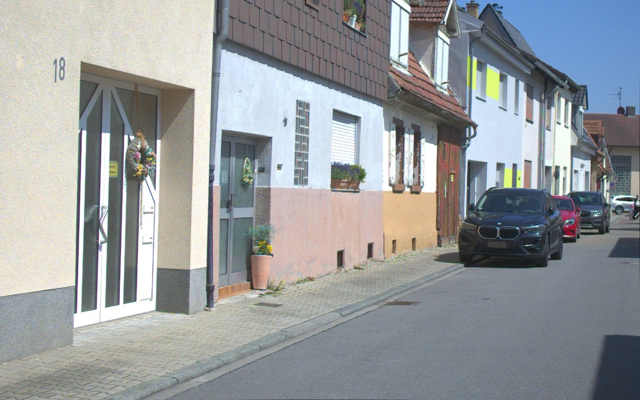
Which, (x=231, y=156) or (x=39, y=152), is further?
(x=231, y=156)

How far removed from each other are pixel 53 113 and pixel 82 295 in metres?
1.76

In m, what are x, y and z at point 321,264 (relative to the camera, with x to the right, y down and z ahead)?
(0.05, 1.04, 17.58)

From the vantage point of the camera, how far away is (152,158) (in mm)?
12164

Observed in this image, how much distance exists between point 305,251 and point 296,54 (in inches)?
114

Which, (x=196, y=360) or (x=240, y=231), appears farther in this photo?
(x=240, y=231)

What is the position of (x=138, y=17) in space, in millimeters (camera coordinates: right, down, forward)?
(-1722, -1703, 10969)

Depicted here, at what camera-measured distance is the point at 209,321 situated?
12.4 meters

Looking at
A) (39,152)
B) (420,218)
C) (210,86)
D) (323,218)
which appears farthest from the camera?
(420,218)

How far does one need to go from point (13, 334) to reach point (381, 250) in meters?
13.2

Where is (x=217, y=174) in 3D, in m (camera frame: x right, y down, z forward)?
(-1.15, -0.24, 13.03)

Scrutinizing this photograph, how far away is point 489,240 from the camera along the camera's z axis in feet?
75.7

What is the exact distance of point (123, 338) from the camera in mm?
10763

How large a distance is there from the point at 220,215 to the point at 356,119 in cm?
708

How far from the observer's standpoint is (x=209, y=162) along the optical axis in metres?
12.9

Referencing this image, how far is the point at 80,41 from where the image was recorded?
991 centimetres

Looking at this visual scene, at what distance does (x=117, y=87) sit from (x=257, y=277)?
4794 mm

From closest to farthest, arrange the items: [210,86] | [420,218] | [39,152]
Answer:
[39,152] < [210,86] < [420,218]

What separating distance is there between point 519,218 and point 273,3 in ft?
32.5

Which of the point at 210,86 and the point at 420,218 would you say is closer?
the point at 210,86

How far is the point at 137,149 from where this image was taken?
11.9 meters

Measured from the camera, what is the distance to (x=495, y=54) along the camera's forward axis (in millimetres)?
34041

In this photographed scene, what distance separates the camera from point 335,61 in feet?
58.9
